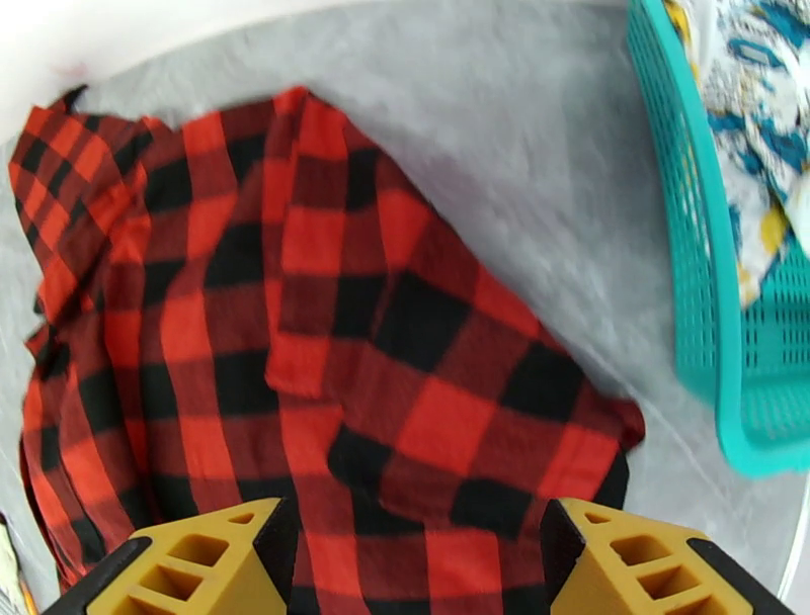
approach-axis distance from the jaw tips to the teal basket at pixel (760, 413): 3 inches
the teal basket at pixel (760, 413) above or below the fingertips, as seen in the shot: above
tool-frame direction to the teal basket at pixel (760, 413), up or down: down
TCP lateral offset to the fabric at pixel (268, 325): left by 4 inches
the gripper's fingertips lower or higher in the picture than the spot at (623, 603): higher
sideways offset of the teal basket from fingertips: right by 8 inches
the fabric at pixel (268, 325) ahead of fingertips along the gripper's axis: 6 inches
